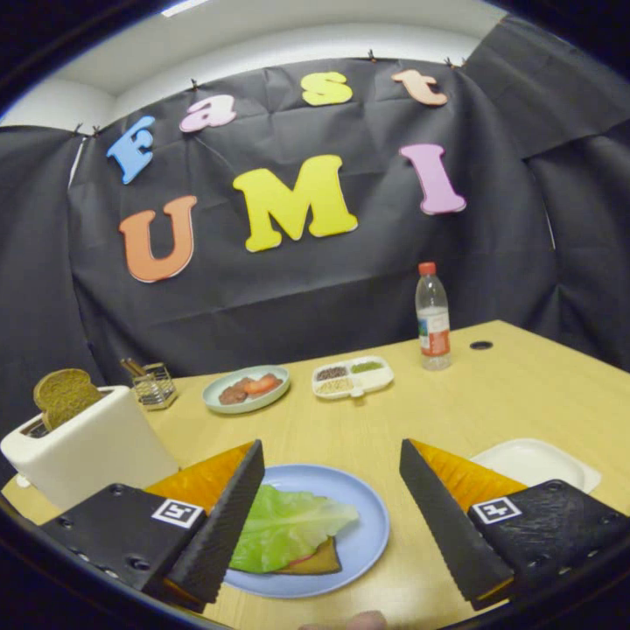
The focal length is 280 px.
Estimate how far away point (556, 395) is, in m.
0.320
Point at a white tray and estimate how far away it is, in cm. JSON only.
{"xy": [542, 459], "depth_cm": 20.2}
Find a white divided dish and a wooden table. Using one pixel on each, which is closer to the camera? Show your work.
White divided dish: pixel (353, 376), depth: about 56.7 cm
Wooden table: pixel (559, 385), depth: about 34.0 cm
Comparison: 34.0 < 56.7
Answer: wooden table
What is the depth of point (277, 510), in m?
0.200
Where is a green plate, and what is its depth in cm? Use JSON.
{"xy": [247, 388], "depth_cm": 57.5}
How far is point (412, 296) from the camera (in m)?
0.879
